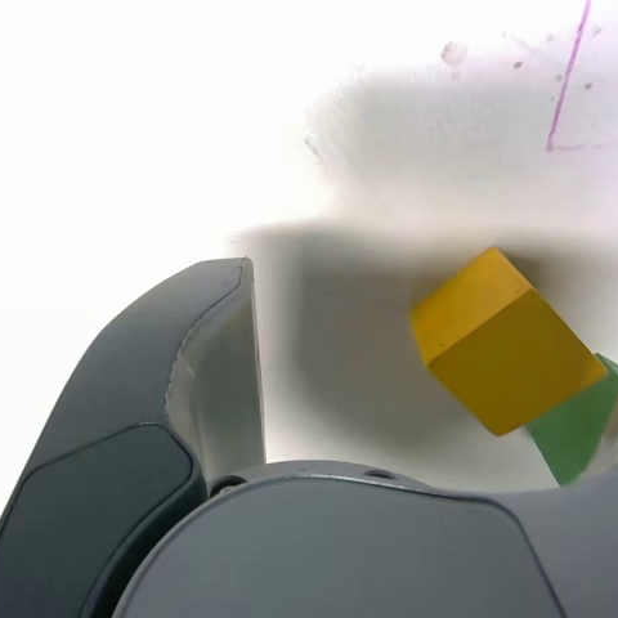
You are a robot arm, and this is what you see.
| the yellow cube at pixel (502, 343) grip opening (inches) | 2 |
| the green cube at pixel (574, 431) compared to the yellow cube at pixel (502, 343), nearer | yellow cube |
